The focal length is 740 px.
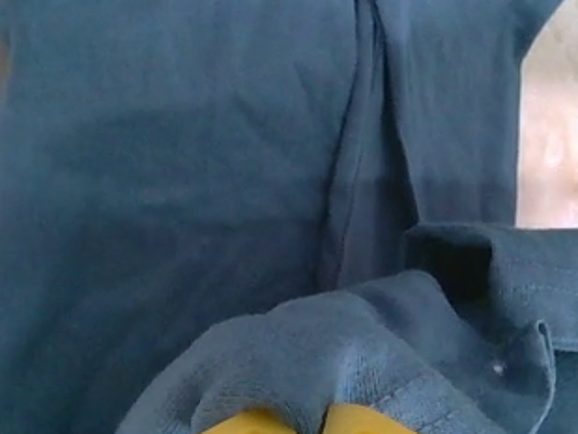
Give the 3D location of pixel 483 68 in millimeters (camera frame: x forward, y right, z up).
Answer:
(282, 76, 58)

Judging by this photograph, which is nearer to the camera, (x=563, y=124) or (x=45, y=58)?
(x=45, y=58)

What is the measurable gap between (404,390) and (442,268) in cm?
10.5

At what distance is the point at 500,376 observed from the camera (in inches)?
6.23

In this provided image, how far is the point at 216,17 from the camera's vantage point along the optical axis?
0.653 feet

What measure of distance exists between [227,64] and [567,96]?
19.4 cm

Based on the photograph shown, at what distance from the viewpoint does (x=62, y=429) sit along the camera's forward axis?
187 mm

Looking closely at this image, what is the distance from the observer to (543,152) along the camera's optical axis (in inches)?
12.74

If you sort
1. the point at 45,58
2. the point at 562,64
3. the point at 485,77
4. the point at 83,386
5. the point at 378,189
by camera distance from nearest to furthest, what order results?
the point at 45,58 → the point at 83,386 → the point at 378,189 → the point at 485,77 → the point at 562,64

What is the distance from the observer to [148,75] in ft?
0.609

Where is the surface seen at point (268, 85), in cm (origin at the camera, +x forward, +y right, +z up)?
(21.2, -0.6, 3.8)

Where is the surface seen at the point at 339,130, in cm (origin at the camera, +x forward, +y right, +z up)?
(22.9, 1.6, 2.7)

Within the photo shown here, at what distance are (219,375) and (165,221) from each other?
0.102 m

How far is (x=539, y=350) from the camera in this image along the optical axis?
15.9 cm

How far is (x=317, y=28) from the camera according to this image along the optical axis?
22.2 cm

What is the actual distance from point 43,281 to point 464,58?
17.3 centimetres

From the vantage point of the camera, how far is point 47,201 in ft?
0.573

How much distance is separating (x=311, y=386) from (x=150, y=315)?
0.115m

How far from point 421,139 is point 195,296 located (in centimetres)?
10.0

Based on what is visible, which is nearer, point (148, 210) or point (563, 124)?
point (148, 210)

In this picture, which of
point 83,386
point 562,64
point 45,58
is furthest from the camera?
point 562,64

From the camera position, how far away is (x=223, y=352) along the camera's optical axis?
0.102 m

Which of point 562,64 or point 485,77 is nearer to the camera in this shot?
point 485,77
